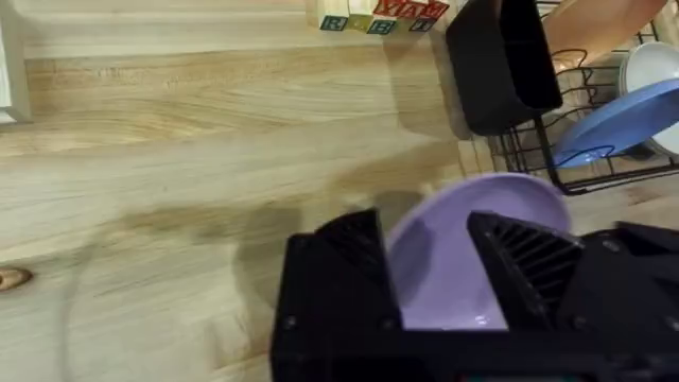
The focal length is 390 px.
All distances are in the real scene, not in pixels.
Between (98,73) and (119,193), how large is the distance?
0.123 m

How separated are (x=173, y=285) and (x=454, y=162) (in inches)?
13.88

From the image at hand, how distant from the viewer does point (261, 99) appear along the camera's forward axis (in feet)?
1.404

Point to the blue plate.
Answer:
[615,122]

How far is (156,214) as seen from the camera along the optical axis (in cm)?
37.3

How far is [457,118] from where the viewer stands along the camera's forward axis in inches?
19.86

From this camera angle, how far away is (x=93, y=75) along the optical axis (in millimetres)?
380

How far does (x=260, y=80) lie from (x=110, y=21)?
0.158m

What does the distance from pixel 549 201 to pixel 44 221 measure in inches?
16.66

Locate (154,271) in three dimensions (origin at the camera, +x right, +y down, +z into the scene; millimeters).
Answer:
(-172, 72, 364)

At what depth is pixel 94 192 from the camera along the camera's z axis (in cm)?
36.1

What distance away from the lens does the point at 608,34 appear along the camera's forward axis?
529mm

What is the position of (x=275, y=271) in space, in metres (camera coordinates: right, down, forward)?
(-0.063, 0.078, 0.398)

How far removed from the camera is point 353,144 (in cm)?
45.2

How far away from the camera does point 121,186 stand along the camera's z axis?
0.369m

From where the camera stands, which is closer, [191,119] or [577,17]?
[191,119]

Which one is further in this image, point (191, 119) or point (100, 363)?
point (191, 119)

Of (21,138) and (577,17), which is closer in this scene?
(21,138)
